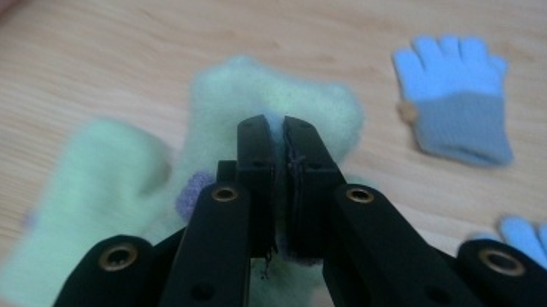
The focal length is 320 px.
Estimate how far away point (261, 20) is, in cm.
29.9
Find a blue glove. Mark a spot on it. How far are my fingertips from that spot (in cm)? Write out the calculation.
Where the fingertips would meet: at (266, 155), depth: about 11.2 cm
Blue glove: at (452, 74), depth: about 24.7 cm
Forward = object depth - fingertip depth = 24.7 - 11.2 = 13.5 cm
Right of the fingertips: about 15.5 cm
Down from the fingertips: about -5.2 cm
Distance = sqrt(forward^2 + right^2 + down^2) = sqrt(13.5^2 + 15.5^2 + (-5.2)^2) = 21.2 cm
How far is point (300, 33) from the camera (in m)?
0.289
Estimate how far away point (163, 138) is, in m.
0.229
